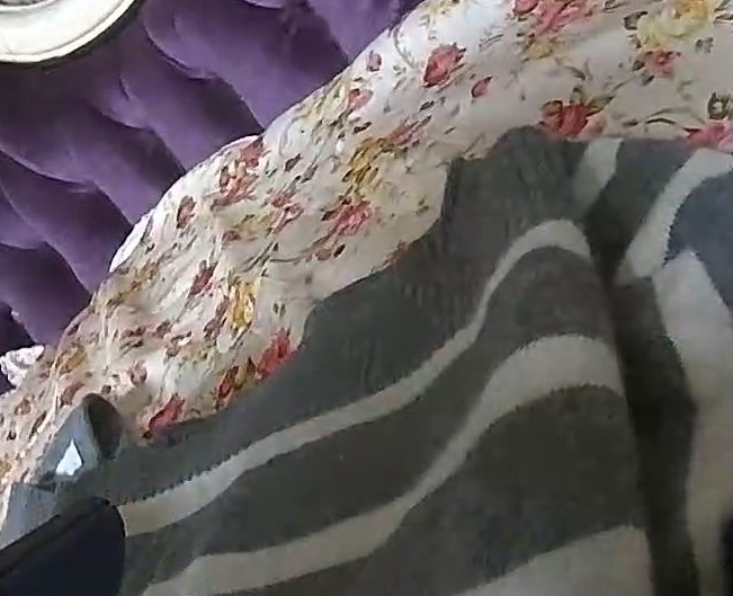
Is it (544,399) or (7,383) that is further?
(7,383)

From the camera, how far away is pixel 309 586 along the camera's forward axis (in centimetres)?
16.9

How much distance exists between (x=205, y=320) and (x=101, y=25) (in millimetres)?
282

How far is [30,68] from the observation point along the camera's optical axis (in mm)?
618

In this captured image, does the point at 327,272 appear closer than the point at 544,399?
No

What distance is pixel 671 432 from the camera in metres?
0.14

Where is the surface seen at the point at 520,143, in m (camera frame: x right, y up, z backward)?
(0.038, 0.038, -0.203)

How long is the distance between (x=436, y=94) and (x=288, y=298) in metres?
0.11

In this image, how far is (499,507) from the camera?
0.13 metres

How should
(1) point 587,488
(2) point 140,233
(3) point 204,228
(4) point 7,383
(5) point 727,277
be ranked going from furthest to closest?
(4) point 7,383 > (2) point 140,233 > (3) point 204,228 > (5) point 727,277 > (1) point 587,488

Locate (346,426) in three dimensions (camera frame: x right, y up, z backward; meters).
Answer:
(-0.005, -0.031, -0.201)

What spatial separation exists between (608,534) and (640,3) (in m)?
0.21

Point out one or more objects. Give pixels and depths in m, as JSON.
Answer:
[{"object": "striped sweater", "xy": [449, 430], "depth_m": 0.163}]

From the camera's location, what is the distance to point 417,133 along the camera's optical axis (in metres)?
0.34

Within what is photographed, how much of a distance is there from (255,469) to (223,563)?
0.03 metres

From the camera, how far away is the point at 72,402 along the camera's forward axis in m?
0.47

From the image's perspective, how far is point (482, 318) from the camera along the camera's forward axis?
0.17 metres

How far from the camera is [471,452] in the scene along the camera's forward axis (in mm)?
145
